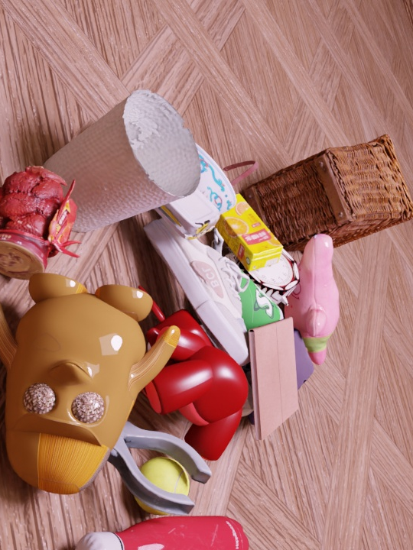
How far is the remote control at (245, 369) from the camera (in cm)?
100.0
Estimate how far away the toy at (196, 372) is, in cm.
86.9
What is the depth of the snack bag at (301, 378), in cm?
110.4
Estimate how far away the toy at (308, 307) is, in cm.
120.4
